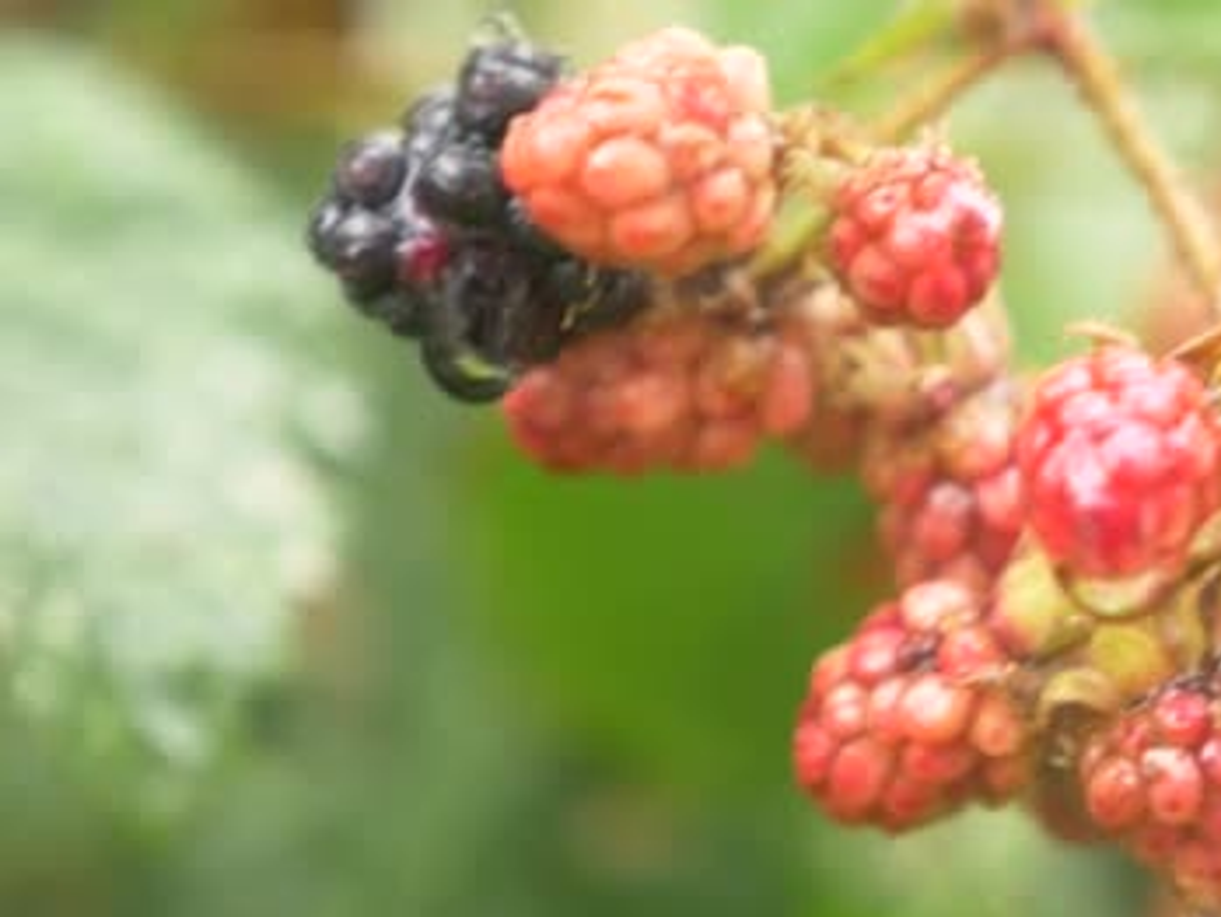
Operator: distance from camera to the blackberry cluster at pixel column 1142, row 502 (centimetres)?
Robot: 24.6
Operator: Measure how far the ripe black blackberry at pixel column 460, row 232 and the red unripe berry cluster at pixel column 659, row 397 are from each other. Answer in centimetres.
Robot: 1.7
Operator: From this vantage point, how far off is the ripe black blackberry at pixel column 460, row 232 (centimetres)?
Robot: 26.0
